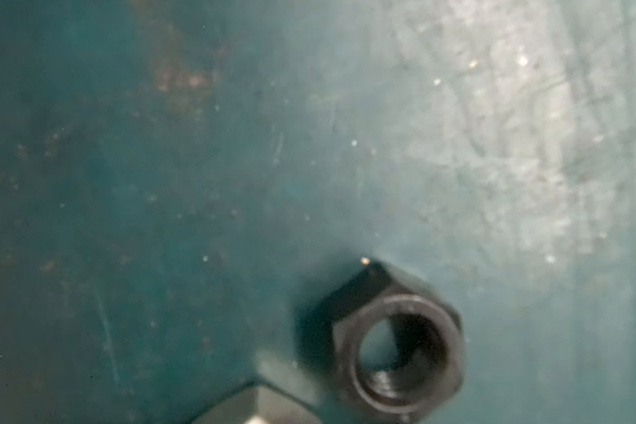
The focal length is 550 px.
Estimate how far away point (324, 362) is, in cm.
9.7
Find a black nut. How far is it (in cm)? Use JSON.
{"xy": [392, 395], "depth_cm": 9.0}
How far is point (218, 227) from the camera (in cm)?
9.4
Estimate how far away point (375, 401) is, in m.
0.088
